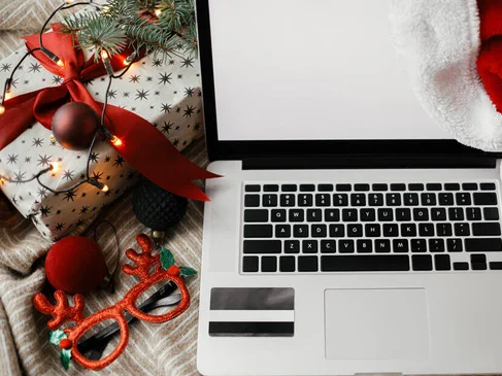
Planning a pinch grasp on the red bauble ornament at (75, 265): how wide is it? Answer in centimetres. 6.2 cm.
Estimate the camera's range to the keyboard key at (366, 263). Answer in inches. 36.2 in.
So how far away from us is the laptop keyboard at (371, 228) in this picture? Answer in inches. 36.6 in.
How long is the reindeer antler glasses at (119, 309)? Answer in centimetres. 15.9 cm.
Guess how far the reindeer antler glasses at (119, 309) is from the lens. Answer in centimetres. 90.7 cm.
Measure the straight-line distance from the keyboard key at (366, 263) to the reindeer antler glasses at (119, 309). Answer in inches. 10.3 in.
